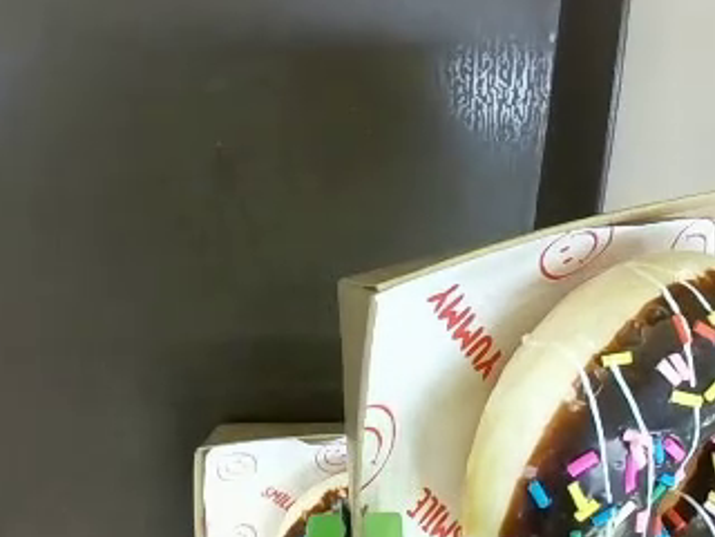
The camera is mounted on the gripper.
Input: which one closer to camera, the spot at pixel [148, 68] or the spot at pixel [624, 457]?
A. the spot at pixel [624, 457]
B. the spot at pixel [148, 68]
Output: A
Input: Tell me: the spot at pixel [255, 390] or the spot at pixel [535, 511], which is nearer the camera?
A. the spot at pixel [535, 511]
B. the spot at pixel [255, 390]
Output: A
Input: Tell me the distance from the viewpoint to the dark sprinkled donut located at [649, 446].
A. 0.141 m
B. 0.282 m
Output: A
